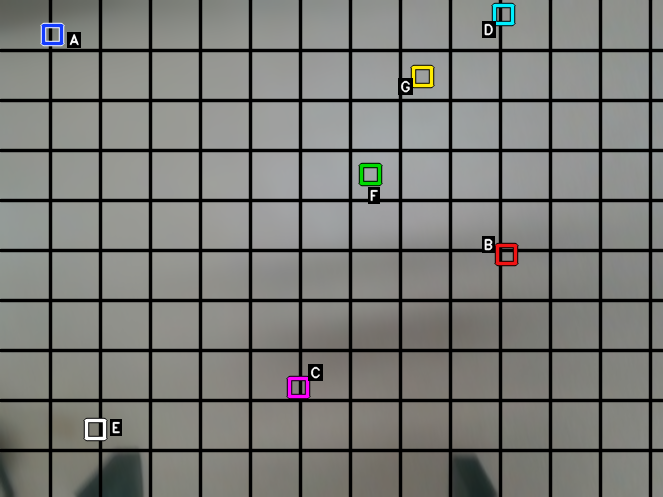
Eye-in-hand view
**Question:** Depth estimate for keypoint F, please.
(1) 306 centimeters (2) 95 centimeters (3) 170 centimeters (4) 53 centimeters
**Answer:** 4

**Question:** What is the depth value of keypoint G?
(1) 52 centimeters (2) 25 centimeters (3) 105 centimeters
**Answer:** 1

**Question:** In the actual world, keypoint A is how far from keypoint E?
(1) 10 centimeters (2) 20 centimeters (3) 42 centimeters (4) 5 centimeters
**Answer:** 3

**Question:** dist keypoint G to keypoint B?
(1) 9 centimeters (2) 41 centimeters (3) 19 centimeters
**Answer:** 3

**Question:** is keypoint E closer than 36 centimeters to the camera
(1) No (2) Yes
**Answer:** 1

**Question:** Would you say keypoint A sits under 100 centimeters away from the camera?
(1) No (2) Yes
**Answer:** 2

